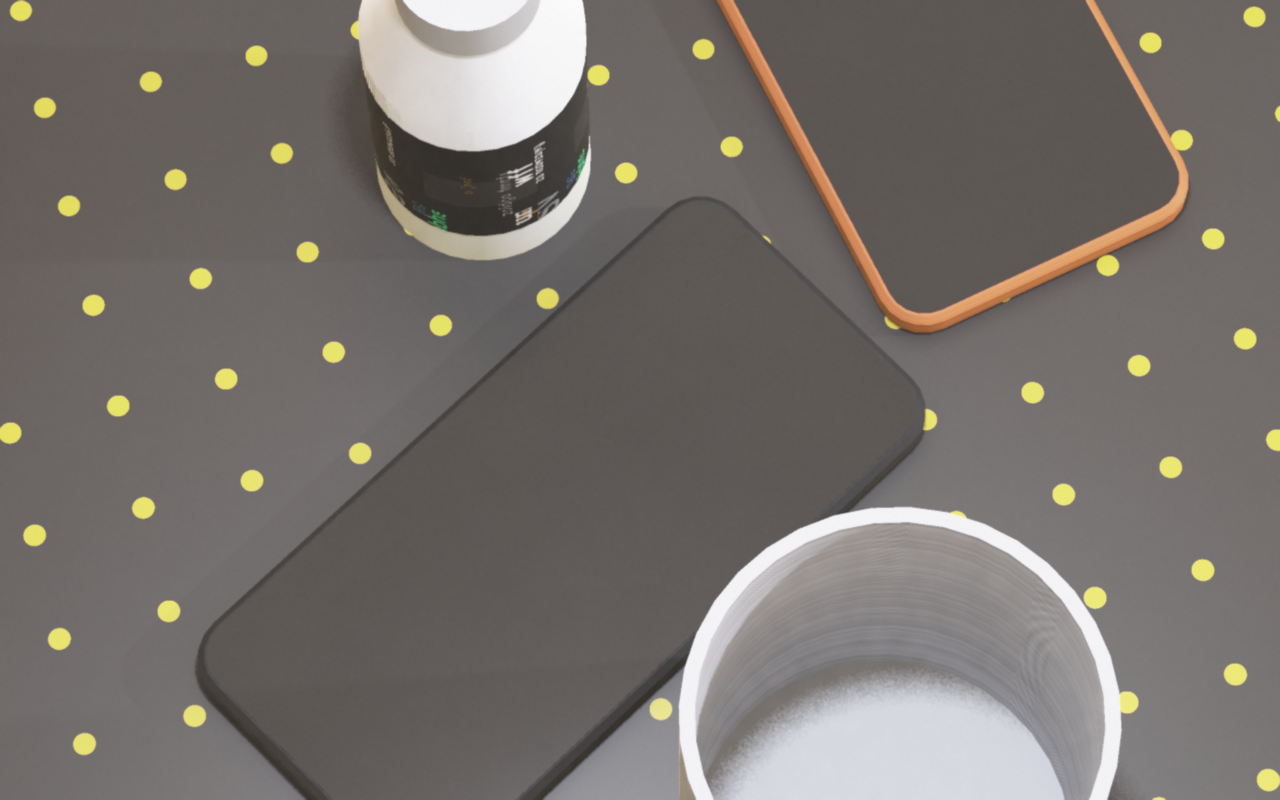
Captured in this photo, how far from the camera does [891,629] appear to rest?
1126 mm

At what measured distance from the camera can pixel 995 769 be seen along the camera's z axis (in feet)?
3.740

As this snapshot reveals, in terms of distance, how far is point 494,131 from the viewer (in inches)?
43.80

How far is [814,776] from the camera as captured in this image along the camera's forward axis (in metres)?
1.140

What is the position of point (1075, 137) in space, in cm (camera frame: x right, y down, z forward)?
(9.4, -5.7, 118.2)

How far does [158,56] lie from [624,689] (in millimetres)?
179

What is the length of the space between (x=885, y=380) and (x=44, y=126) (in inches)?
7.61

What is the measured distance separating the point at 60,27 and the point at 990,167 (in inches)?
8.15

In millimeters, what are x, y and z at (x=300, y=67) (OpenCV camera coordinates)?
(-75, -73, 1197)

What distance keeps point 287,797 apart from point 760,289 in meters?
0.149

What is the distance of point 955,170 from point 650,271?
0.229ft

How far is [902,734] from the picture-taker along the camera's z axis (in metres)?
1.143

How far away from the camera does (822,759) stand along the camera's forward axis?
1141 mm

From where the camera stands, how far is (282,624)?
1.147 metres

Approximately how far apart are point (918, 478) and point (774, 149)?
81 millimetres

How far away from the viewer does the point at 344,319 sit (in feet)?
3.865

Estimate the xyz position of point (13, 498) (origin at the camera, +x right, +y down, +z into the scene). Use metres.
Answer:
(-0.134, 0.021, 1.165)

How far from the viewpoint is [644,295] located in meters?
1.170
